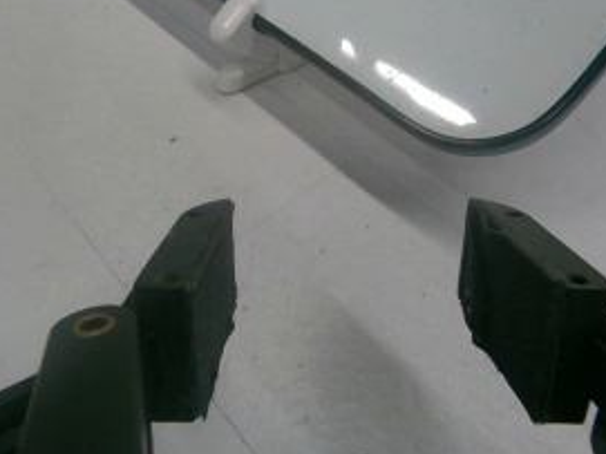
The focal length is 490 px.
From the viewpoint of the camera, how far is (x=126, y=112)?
0.188 m

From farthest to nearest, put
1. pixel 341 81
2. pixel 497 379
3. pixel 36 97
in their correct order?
pixel 36 97 > pixel 341 81 > pixel 497 379

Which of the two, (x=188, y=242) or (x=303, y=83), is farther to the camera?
(x=303, y=83)

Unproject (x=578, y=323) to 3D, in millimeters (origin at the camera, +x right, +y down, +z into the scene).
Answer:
(39, 14, 69)

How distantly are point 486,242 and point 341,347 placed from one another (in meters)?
0.061

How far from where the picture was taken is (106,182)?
0.549 ft

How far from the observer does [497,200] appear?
6.70 inches

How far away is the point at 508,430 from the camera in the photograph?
0.409 ft

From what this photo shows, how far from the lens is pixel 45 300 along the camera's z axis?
0.461ft

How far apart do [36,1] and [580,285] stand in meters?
0.262

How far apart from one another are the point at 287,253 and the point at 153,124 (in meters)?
0.078

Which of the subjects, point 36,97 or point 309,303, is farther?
point 36,97

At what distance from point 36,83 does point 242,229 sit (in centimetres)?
11.3

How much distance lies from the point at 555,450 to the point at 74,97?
201 mm

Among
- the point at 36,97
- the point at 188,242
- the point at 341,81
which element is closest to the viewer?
the point at 188,242

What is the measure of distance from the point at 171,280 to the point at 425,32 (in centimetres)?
11.7

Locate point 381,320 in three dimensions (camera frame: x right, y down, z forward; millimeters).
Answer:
(23, 27, 141)

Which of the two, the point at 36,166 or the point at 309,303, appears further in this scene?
the point at 36,166

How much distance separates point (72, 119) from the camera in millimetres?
185

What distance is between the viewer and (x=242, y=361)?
0.133 m

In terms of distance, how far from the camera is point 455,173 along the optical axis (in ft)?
0.580

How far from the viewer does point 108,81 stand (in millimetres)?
198

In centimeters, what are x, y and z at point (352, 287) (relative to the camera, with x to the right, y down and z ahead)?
(1.5, 1.8, 14.7)
